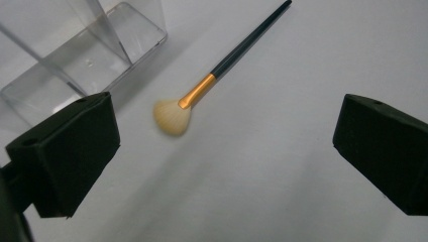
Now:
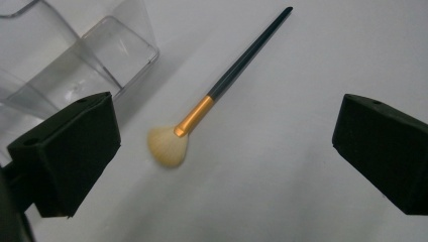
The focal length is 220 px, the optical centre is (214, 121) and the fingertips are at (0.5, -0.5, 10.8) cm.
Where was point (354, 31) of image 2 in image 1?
[350, 25]
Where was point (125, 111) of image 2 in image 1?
[134, 85]
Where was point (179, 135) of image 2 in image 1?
[182, 107]
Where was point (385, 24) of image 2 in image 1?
[380, 21]
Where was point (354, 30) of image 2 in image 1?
[350, 24]
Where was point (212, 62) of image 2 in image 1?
[216, 45]
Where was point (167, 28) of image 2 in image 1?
[175, 15]
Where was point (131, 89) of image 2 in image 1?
[140, 66]
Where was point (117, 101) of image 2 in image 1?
[126, 77]
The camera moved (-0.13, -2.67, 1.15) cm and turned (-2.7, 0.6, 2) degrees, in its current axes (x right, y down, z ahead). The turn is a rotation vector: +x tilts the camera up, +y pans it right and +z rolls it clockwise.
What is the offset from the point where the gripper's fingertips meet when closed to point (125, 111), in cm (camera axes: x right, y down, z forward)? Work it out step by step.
Match in image 1: (134, 85)
Lens distortion: small
Corrected for the turn = (134, 85) rotated by (2.7, -0.6, -2) degrees = (129, 77)
Parallax in y = 77 − 111 = -34 px
Pixels from centre = 77 − 121 = -44 px
Depth = (focal length × move down − pixels from centre × move ahead) / parallax = (220 × (-2.67) − (-44) × 1.15) / (-34) = (-587.4 − (-50.6)) / (-34) = -536.8 / (-34) = 15.8 cm
Right of the camera = (x − centre x) × depth / focal length = (125 − 214) × 15.8 / 220 = -6.4 cm
Down from the camera = (y − centre y) × depth / focal length = (111 − 121) × 15.8 / 220 = -0.7 cm
Offset = (right, down, depth) − fingertips = (-6.4, -0.7, 15.8) − (0.5, -0.5, 10.8) = (-6.9, -0.2, 5.0) cm
Is that point where the fingertips would close? no
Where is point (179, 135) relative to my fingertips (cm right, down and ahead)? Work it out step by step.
Match in image 1: (182, 107)
Lens distortion: small
Corrected for the turn = (182, 107) rotated by (2.7, -0.6, -2) degrees = (179, 98)
Parallax in y = 98 − 135 = -37 px
Pixels from centre = 98 − 121 = -23 px
Depth = (focal length × move down − pixels from centre × move ahead) / parallax = (220 × (-2.67) − (-23) × 1.15) / (-37) = (-587.4 − (-26.45)) / (-37) = -560.95 / (-37) = 15.2 cm
Right of the camera = (x − centre x) × depth / focal length = (179 − 214) × 15.2 / 220 = -2.4 cm
Down from the camera = (y − centre y) × depth / focal length = (135 − 121) × 15.2 / 220 = 1.0 cm
Offset = (right, down, depth) − fingertips = (-2.4, 1.0, 15.2) − (0.5, -0.5, 10.8) = (-2.9, 1.5, 4.4) cm
Is that point where the fingertips would close? no
